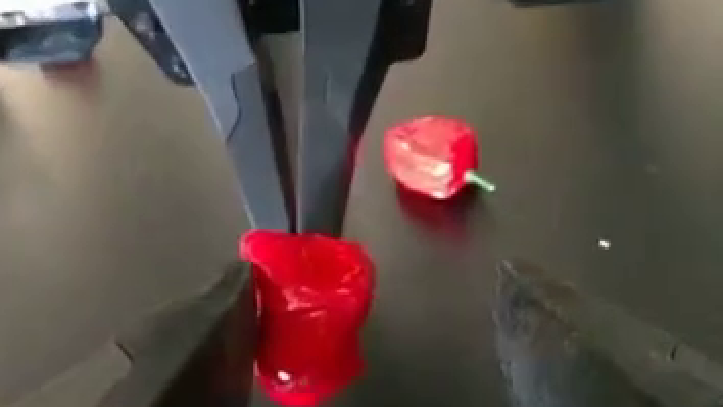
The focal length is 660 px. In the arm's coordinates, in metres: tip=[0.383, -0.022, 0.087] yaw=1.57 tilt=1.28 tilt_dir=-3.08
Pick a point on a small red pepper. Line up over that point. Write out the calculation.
Small red pepper: pixel (429, 144)
Spot straight below the gripper: below the image
Error right in the image ≈ 0.016 m
Error up in the image ≈ 0.132 m
Image right, in the arm's axes = (cos(yaw), sin(yaw)) = (cos(1.57), sin(1.57)) = (0.001, 1.000)
Image up, in the arm's axes = (-sin(yaw), cos(yaw)) = (-1.000, 0.001)
Move = error right × image right + error up × image up = 0.016 × (0.001, 1.000) + 0.132 × (-1.000, 0.001) = (-0.132, 0.016) m
Goal = tip + move = (0.383, -0.022) + (-0.132, 0.016) = (0.251, -0.006) m
Length of the move = √((-0.132)² + 0.016²) = 0.133 m
Already lined up (within 0.02 m)? 0.133 ≥ 0.02, so no
